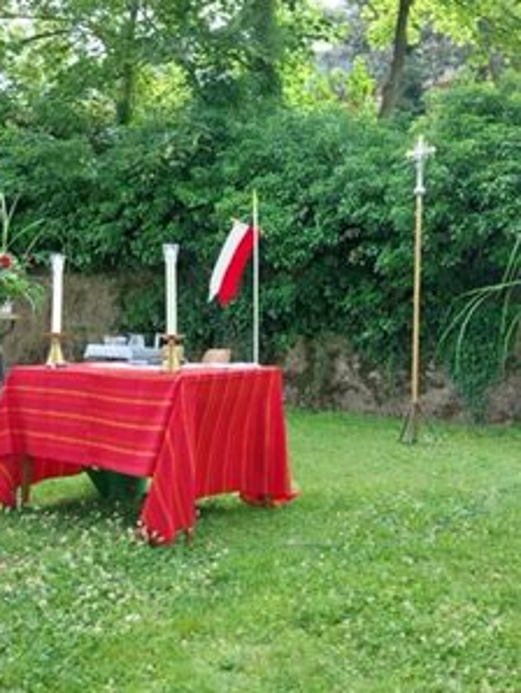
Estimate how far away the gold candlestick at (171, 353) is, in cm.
439.5
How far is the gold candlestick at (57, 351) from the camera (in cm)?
494.5
